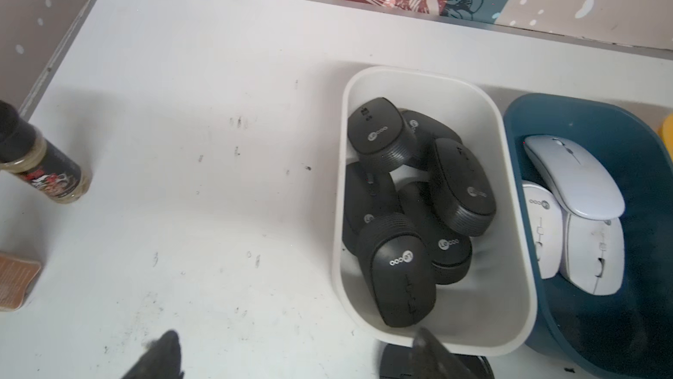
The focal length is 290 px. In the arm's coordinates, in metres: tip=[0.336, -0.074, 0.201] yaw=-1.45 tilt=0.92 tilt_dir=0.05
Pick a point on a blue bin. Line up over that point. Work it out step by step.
Blue bin: pixel (638, 335)
Spot straight below the gripper: (275, 331)
Offset right in the picture ≈ 0.346 m
Offset up in the picture ≈ -0.006 m
Picture right, in the arm's axes = (cos(yaw), sin(yaw)) = (cos(-1.45), sin(-1.45)) = (0.121, -0.993)
Picture up, in the arm's axes = (-sin(yaw), cos(yaw)) = (0.993, 0.121)
Move = offset right × picture right + offset up × picture up = 0.346 × (0.121, -0.993) + (-0.006) × (0.993, 0.121) = (0.036, -0.344) m
Goal = tip + move = (0.336, -0.074) + (0.036, -0.344) = (0.372, -0.418) m
Length of the move = √(0.036² + (-0.344)²) = 0.346 m
Lined up before moving (within 0.02 m)? 0.346 ≥ 0.02, so no
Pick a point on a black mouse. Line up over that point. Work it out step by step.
Black mouse: pixel (370, 200)
Spot straight below the gripper: (275, 331)
Offset right in the picture ≈ 0.089 m
Offset up in the picture ≈ 0.108 m
Picture right, in the arm's axes = (cos(yaw), sin(yaw)) = (cos(-1.45), sin(-1.45)) = (0.121, -0.993)
Picture up, in the arm's axes = (-sin(yaw), cos(yaw)) = (0.993, 0.121)
Move = offset right × picture right + offset up × picture up = 0.089 × (0.121, -0.993) + 0.108 × (0.993, 0.121) = (0.118, -0.075) m
Goal = tip + move = (0.336, -0.074) + (0.118, -0.075) = (0.454, -0.149) m
Length of the move = √(0.118² + (-0.075)²) = 0.140 m
Lined up before moving (within 0.02 m)? 0.140 ≥ 0.02, so no
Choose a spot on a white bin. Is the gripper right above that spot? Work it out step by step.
White bin: pixel (482, 317)
Spot straight below the gripper: (275, 331)
Offset right in the picture ≈ 0.181 m
Offset up in the picture ≈ 0.009 m
Picture right, in the arm's axes = (cos(yaw), sin(yaw)) = (cos(-1.45), sin(-1.45)) = (0.121, -0.993)
Picture up, in the arm's axes = (-sin(yaw), cos(yaw)) = (0.993, 0.121)
Move = offset right × picture right + offset up × picture up = 0.181 × (0.121, -0.993) + 0.009 × (0.993, 0.121) = (0.031, -0.179) m
Goal = tip + move = (0.336, -0.074) + (0.031, -0.179) = (0.367, -0.253) m
Length of the move = √(0.031² + (-0.179)²) = 0.182 m
Lined up (within 0.02 m)? 0.182 ≥ 0.02, so no
